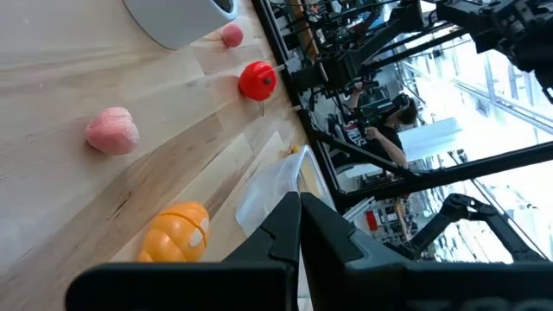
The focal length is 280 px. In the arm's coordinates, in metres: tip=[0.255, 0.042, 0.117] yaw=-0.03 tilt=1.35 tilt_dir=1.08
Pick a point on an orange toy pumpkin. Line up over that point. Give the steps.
Orange toy pumpkin: pixel (177, 236)
Where the gripper would land: (78, 264)
Error right in the picture ≈ 0.043 m
Error up in the picture ≈ 0.030 m
Picture right, in the arm's axes = (cos(yaw), sin(yaw)) = (cos(-0.03), sin(-0.03)) = (1.000, -0.030)
Picture up, in the arm's axes = (-sin(yaw), cos(yaw)) = (0.030, 1.000)
Move = error right × picture right + error up × picture up = 0.043 × (1.000, -0.030) + 0.030 × (0.030, 1.000) = (0.044, 0.029) m
Target = tip + move = (0.255, 0.042) + (0.044, 0.029) = (0.299, 0.071) m
Length of the move = √(0.044² + 0.029²) = 0.053 m
Lined up before the move (within 0.02 m)? 0.053 ≥ 0.02, so no
